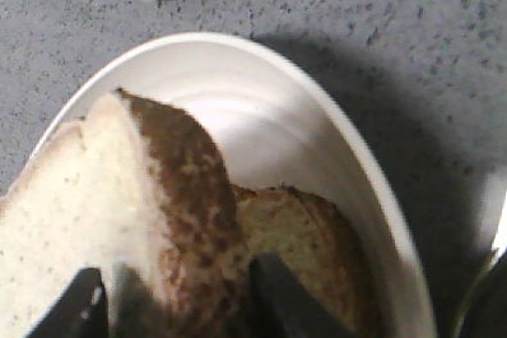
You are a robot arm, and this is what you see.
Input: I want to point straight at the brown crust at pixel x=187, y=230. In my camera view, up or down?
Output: up
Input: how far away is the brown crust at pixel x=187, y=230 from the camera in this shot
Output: 0.107 metres
